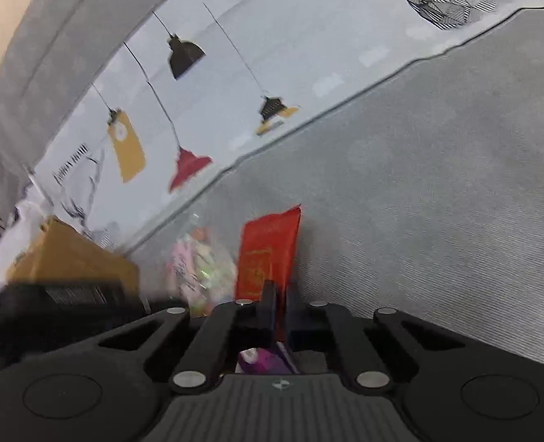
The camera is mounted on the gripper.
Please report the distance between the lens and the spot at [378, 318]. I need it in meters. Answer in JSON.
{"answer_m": 0.085}
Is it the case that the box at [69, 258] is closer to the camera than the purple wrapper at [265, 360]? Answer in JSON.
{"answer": false}
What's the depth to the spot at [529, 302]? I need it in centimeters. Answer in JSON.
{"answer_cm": 10.6}
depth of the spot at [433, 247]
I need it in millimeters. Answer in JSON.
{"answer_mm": 157}
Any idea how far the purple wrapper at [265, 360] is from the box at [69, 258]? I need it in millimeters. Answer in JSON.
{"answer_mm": 258}
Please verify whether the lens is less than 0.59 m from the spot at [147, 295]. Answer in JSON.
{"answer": true}
